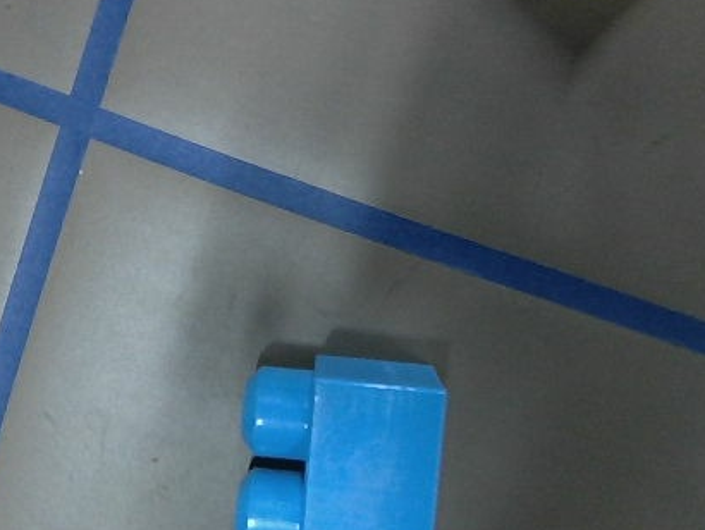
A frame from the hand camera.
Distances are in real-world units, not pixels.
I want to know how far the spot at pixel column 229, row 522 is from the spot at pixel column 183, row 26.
~15.1 cm
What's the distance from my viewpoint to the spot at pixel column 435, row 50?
I'd say 23.6 cm.
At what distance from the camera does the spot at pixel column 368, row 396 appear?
The depth is 20.5 cm.
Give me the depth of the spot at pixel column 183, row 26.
23.2 cm.
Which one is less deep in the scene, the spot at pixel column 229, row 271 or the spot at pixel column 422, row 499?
Closer: the spot at pixel column 422, row 499
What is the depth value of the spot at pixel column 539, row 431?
Estimated at 24.8 cm.
